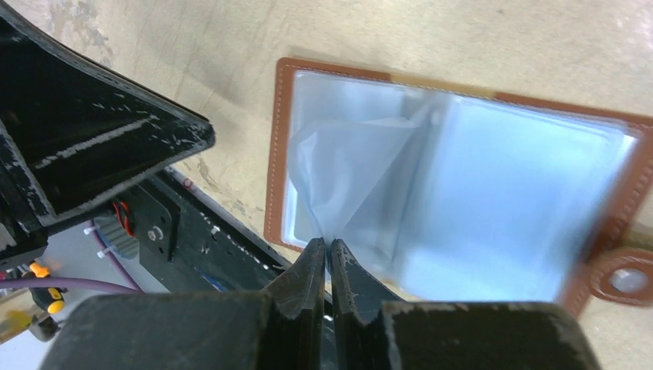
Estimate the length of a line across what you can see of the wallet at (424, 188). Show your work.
Physical size: about 17.6 cm
Edges: (269, 164), (631, 220)
Size in pixels = sqrt((631 - 269)^2 + (220 - 164)^2) = 366 px
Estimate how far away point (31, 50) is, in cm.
10.8
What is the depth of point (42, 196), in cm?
11.7
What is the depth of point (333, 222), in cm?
14.6
